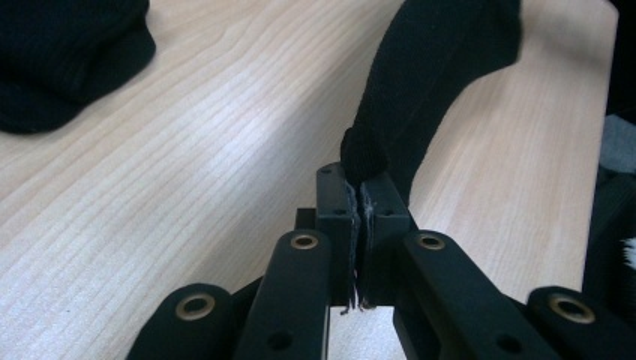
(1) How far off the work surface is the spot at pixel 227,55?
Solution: 0mm
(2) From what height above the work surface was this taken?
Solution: 143mm
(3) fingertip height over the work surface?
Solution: 47mm
